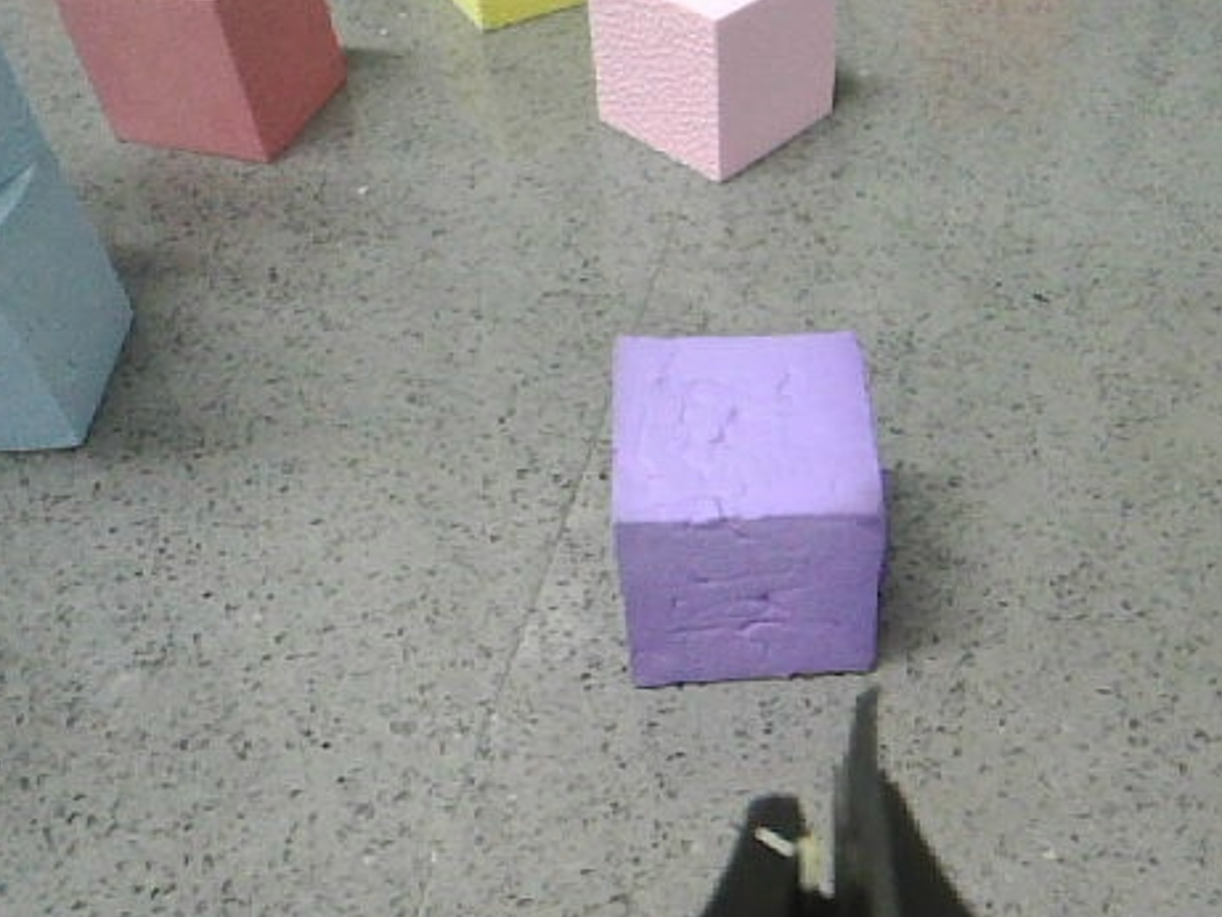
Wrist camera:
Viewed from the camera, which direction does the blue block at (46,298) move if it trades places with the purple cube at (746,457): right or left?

Right.

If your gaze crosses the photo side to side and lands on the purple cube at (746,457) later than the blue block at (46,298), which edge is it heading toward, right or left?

Right.

